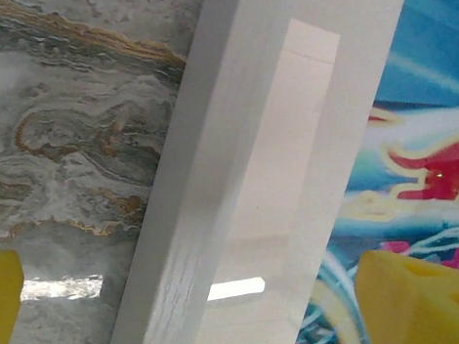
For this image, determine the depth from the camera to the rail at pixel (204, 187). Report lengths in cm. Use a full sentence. Seen from the camera, the rail at pixel (204, 187) lies at a depth of 11.0 cm.
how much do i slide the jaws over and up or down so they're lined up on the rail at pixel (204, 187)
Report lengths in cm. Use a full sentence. To point right at the rail at pixel (204, 187), I need to shift 0.4 cm right and 0.9 cm up.
